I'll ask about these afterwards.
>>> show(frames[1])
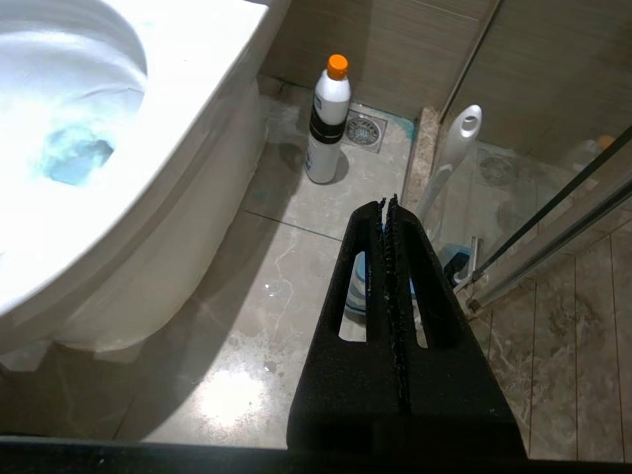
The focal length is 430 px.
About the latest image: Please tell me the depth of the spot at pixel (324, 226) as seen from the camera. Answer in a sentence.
Looking through the camera, the spot at pixel (324, 226) is about 32.8 inches away.

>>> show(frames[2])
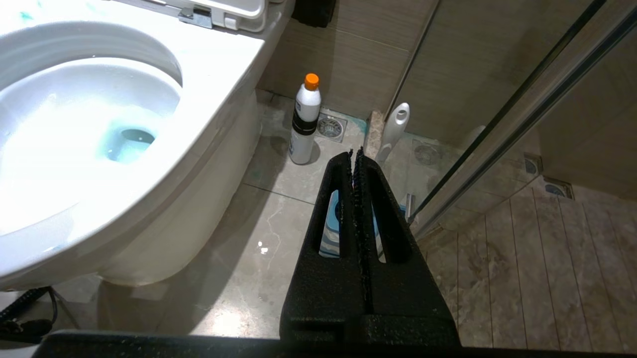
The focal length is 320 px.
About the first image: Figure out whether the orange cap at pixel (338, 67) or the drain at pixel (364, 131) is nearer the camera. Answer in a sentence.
Of the orange cap at pixel (338, 67) and the drain at pixel (364, 131), the one nearer the lens is the orange cap.

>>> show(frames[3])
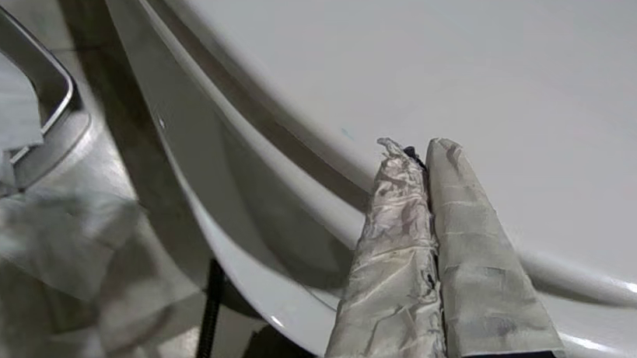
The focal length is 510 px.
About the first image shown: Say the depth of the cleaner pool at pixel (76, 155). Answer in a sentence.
The distance from the camera to the cleaner pool at pixel (76, 155) is 23.5 inches.

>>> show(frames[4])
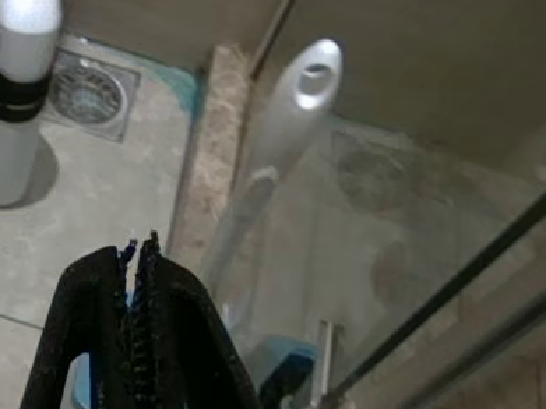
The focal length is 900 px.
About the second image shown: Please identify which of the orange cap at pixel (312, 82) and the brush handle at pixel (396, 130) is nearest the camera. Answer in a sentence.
Of the orange cap at pixel (312, 82) and the brush handle at pixel (396, 130), the shallower in depth is the brush handle.

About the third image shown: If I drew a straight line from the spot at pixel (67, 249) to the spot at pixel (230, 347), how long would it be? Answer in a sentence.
The real-world distance between the spot at pixel (67, 249) and the spot at pixel (230, 347) is approximately 12.0 inches.

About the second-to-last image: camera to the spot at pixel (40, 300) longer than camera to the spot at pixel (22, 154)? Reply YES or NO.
YES

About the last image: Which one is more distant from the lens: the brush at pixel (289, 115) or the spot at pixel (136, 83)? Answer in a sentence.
From the camera's viewpoint, the farther of the brush at pixel (289, 115) and the spot at pixel (136, 83) is the spot at pixel (136, 83).

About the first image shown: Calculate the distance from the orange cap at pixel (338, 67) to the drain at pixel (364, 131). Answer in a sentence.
The segment joining the orange cap at pixel (338, 67) and the drain at pixel (364, 131) has a length of 12.3 inches.

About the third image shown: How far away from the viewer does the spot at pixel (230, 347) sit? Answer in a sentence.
The camera is separated from the spot at pixel (230, 347) by 35.2 inches.

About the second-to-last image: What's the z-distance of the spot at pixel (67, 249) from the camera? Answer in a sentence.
The spot at pixel (67, 249) is at a depth of 31.7 inches.

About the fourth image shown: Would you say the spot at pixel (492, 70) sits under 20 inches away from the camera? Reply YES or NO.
NO

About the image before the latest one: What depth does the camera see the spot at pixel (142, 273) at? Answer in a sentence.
Looking through the camera, the spot at pixel (142, 273) is about 33.5 inches away.

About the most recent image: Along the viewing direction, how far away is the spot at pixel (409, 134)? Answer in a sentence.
The distance from the camera to the spot at pixel (409, 134) is 41.3 inches.

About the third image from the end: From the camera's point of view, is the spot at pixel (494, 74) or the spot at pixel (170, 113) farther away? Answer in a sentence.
As for the spot at pixel (170, 113) and the spot at pixel (494, 74), the farther away is the spot at pixel (494, 74).

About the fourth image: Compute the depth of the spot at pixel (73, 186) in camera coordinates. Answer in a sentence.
The depth of the spot at pixel (73, 186) is 35.1 inches.

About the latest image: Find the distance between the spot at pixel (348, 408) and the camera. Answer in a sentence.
From the lens, the spot at pixel (348, 408) is about 16.7 inches away.

